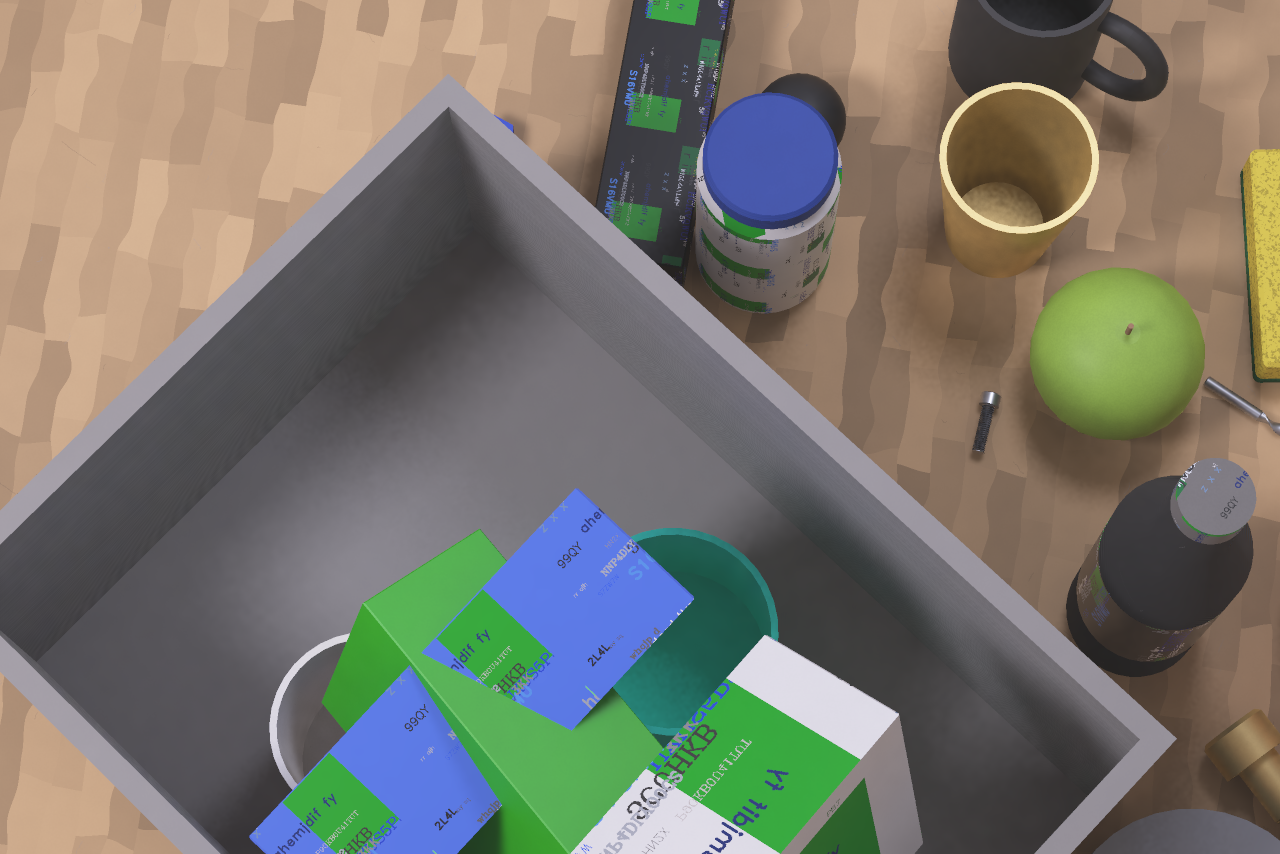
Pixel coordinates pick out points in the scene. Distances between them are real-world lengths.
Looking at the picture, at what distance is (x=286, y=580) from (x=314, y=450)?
0.201 feet

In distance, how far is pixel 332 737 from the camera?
141.8 cm

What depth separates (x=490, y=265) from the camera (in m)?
1.475

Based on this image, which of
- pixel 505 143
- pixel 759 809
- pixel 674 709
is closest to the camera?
pixel 759 809

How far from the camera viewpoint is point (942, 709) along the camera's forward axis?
142.2cm

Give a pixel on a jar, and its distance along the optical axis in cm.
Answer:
(766, 202), 133.9 cm

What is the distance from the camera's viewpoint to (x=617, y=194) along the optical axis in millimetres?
1447

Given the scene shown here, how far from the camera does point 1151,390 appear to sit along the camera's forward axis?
139.5 centimetres

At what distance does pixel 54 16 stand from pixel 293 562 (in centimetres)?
29.0

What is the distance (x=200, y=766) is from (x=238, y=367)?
0.625 ft

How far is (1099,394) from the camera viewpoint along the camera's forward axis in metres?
1.396

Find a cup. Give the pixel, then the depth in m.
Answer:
(1013, 175), 1.471 m

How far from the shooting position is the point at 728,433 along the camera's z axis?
1.397 meters

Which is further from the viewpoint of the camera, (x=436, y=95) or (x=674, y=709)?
(x=674, y=709)

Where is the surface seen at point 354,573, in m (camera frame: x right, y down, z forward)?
(-0.128, 0.066, 1.440)

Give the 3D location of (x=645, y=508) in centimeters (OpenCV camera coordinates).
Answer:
(0.2, 3.7, 144.6)

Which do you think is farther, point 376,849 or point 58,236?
point 58,236

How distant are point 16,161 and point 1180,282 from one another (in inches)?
21.38

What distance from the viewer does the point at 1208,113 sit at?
1492 mm
